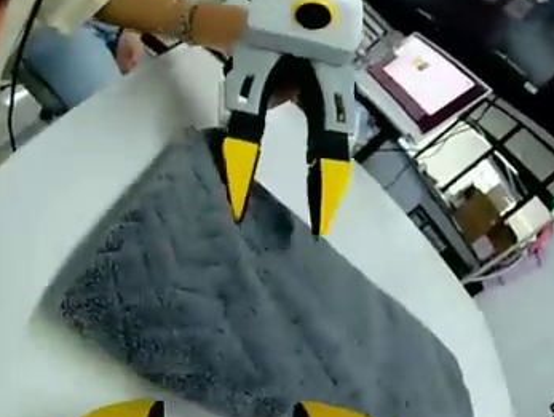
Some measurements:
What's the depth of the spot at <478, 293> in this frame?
234.5 centimetres

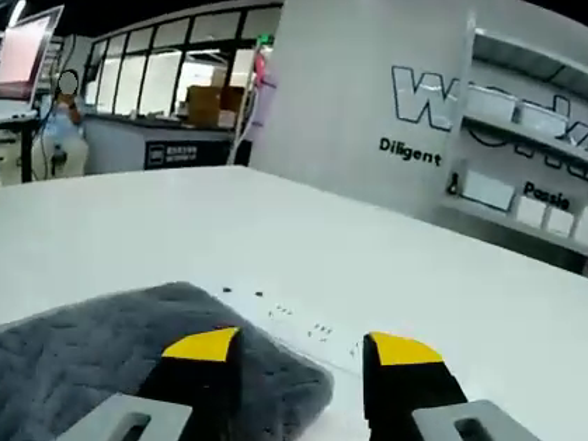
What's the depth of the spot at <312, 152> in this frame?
246.1 centimetres

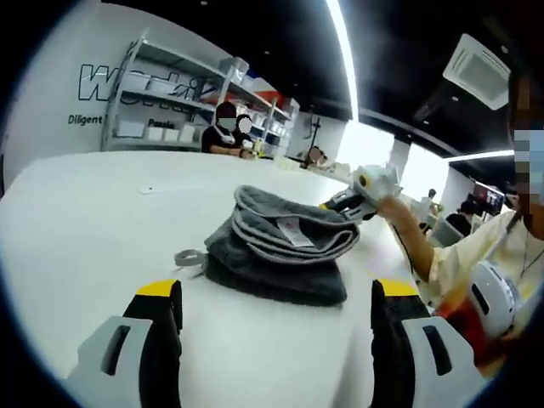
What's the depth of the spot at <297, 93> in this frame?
446.3 centimetres

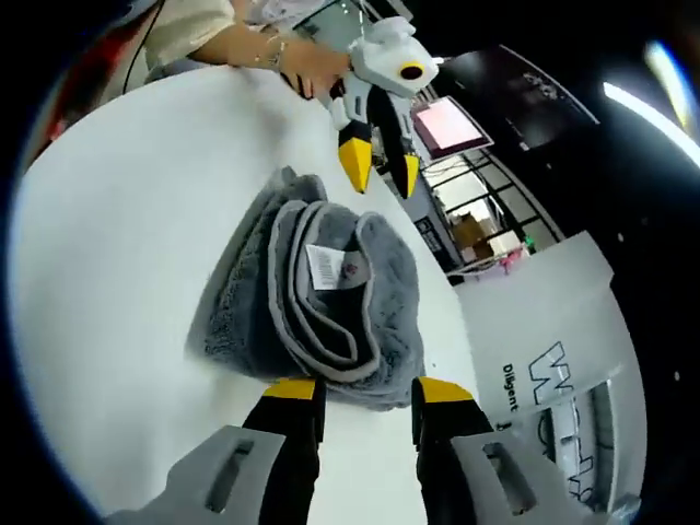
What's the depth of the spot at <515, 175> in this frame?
345.6 centimetres

